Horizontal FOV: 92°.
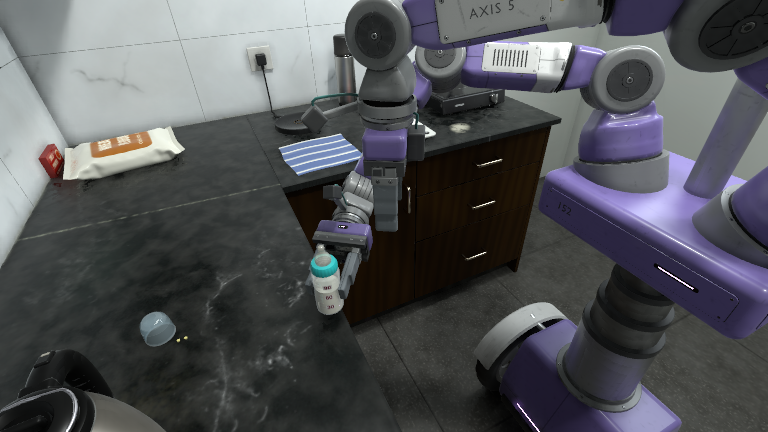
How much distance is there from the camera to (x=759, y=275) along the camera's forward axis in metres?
0.49

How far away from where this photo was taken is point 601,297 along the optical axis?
809 millimetres

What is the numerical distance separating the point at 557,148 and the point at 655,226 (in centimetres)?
205.0

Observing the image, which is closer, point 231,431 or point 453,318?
point 231,431

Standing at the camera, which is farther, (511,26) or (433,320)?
(433,320)

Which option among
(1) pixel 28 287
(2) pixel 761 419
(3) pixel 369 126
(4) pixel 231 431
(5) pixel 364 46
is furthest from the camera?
(2) pixel 761 419

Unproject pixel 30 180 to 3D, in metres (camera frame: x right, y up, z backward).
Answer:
(-0.939, 0.094, -0.987)

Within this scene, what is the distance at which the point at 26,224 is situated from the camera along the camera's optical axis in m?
0.90

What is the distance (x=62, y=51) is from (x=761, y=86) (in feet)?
5.32

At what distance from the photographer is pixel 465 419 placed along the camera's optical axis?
1239 mm

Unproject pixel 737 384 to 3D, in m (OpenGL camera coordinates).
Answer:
(1.242, -0.592, -1.305)

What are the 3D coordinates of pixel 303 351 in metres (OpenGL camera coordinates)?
(-0.127, -0.214, -0.586)

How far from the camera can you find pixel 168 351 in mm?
594

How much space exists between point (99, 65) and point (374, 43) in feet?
4.23

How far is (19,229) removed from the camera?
0.88 m

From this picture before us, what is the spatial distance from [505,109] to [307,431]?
130.6 centimetres

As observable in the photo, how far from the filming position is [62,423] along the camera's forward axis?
310mm

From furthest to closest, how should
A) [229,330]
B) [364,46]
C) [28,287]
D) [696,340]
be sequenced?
1. [696,340]
2. [28,287]
3. [229,330]
4. [364,46]

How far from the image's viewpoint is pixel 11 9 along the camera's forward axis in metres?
1.06

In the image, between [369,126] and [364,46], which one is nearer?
[364,46]

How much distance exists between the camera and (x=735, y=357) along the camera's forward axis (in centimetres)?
138.9

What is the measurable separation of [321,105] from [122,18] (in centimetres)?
69.8

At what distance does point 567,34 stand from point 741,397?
176.5 centimetres
